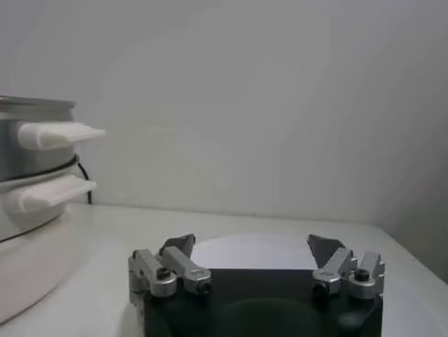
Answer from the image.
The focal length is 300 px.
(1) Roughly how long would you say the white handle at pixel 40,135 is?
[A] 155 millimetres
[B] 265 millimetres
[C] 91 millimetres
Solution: C
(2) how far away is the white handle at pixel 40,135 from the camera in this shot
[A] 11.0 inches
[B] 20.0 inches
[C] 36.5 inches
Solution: A
